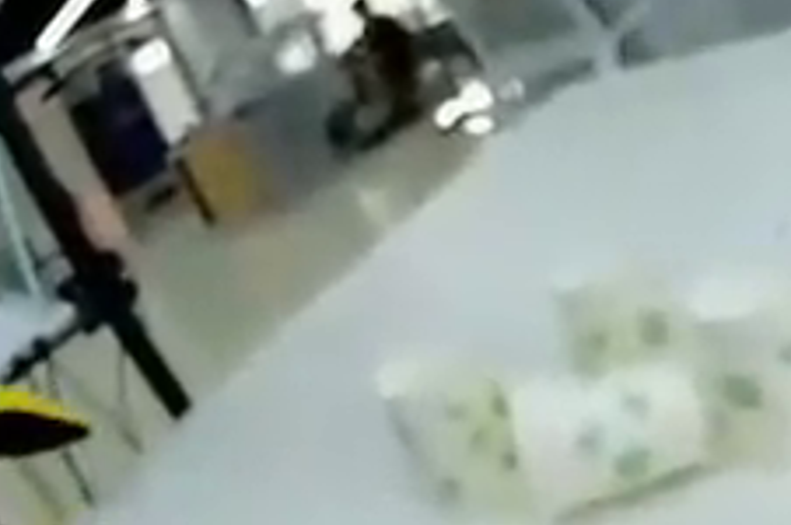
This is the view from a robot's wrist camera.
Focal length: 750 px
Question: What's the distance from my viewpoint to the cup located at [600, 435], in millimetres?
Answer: Approximately 317 mm.

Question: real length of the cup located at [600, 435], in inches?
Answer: I'd guess 3.3 in.

